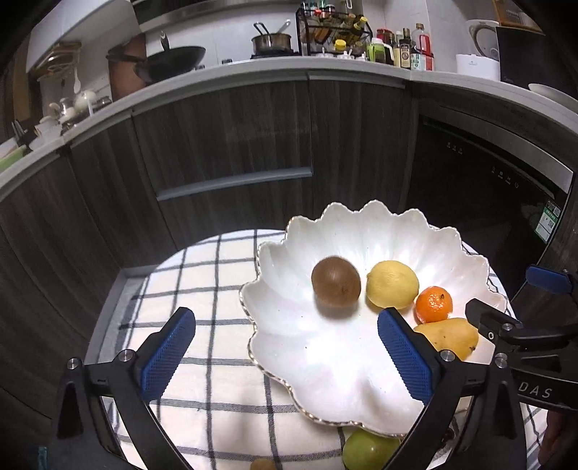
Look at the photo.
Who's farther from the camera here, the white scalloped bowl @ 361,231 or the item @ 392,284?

The white scalloped bowl

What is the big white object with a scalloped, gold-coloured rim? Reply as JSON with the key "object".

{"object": "bowl"}

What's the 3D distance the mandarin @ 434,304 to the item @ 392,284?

5.4 cm

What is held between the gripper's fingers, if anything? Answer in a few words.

Nothing, the gripper is open

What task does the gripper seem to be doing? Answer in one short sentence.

It seems to be sorting fruit into or out of a dish.

